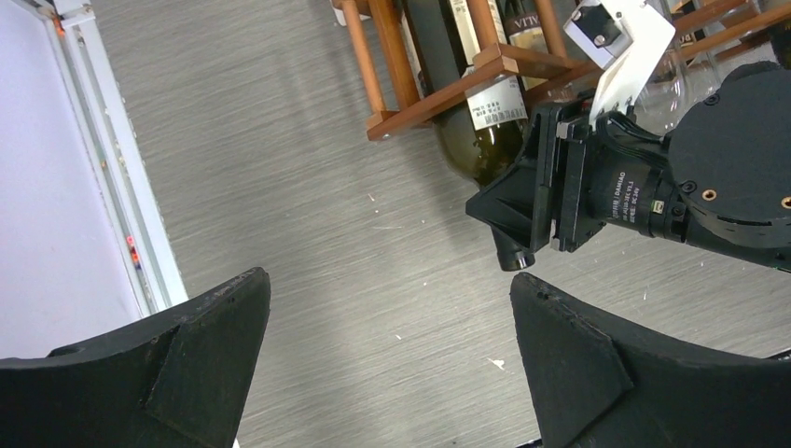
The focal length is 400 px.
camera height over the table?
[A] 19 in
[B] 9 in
A

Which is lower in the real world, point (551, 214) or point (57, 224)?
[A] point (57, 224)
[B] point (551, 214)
A

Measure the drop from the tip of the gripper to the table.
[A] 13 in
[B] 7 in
A

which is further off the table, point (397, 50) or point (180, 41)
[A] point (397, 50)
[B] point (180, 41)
A

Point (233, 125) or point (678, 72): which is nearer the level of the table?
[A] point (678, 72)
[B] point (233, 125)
B

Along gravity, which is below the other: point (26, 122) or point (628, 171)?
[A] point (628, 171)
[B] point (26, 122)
B

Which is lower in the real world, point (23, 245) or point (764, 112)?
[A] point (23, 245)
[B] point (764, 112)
A

